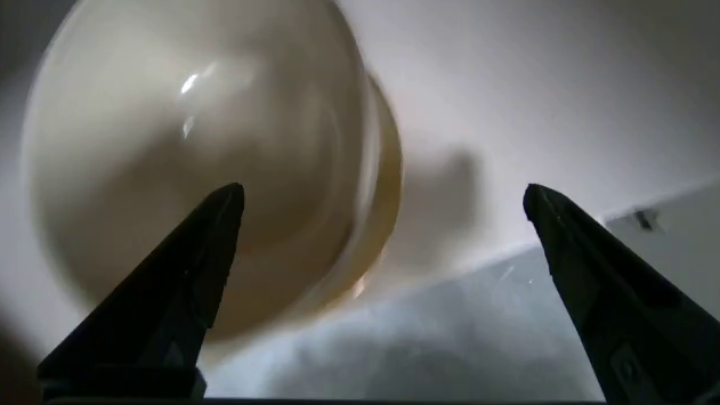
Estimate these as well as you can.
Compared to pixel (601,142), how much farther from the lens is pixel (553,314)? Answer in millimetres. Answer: 428 millimetres
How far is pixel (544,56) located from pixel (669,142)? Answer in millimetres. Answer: 61 millimetres
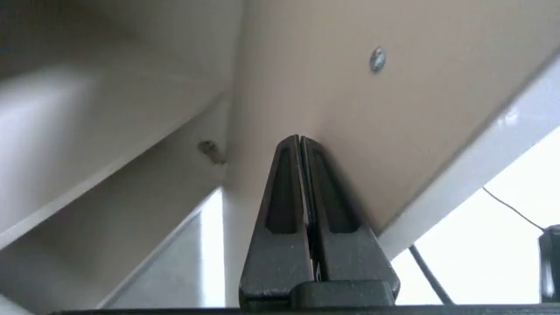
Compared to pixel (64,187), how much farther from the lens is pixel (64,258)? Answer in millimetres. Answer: 180 millimetres
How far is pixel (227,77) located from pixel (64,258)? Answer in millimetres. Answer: 417 millimetres
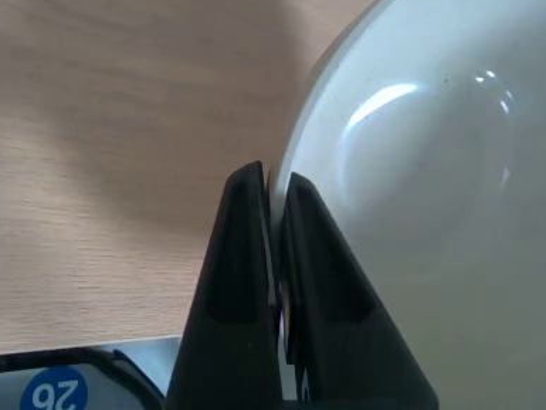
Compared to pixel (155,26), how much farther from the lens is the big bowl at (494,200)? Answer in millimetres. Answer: 26 millimetres
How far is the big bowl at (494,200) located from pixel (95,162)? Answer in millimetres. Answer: 142 millimetres
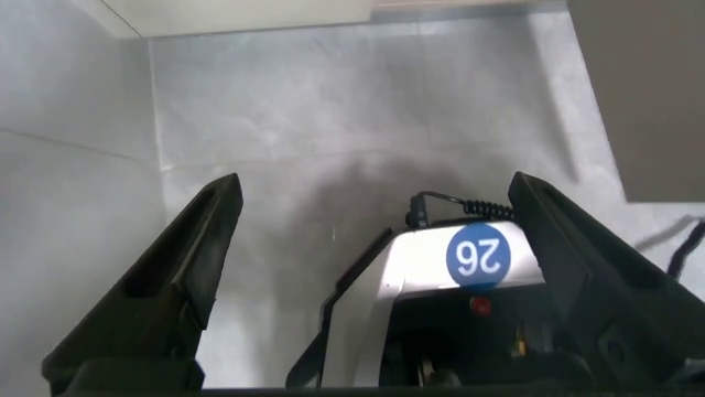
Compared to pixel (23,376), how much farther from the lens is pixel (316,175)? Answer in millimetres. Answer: 371 millimetres
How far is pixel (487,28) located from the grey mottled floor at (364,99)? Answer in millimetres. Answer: 317 millimetres
